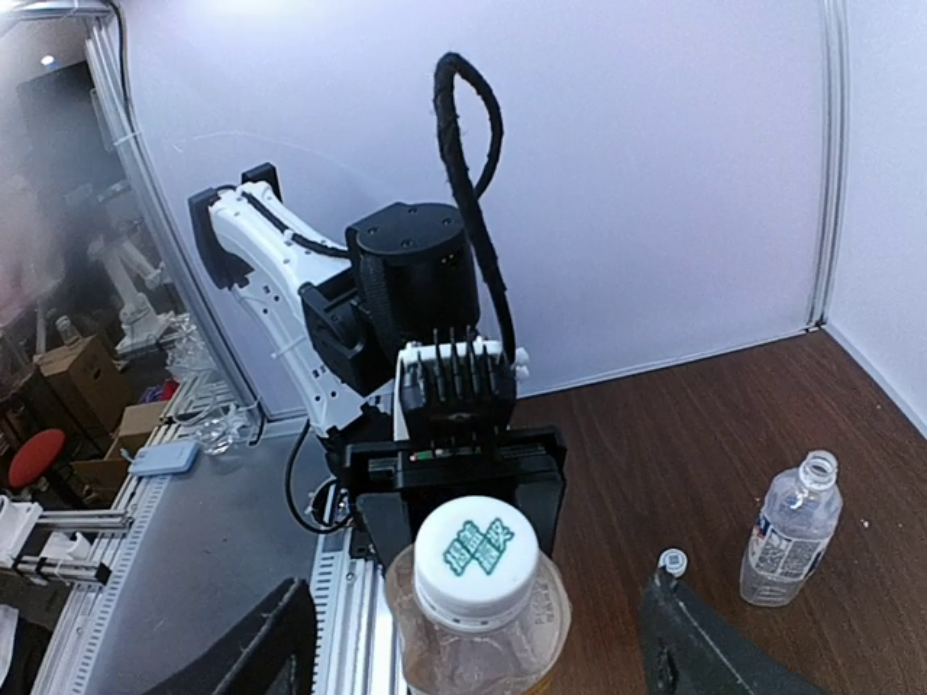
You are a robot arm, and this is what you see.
left or right of the gripper, the loose cap located at (672, 561)?
=> right
Distance from the jaw tips to the loose cap located at (672, 561) along the approach axis? Report lengths in centimetres.
=> 26.0
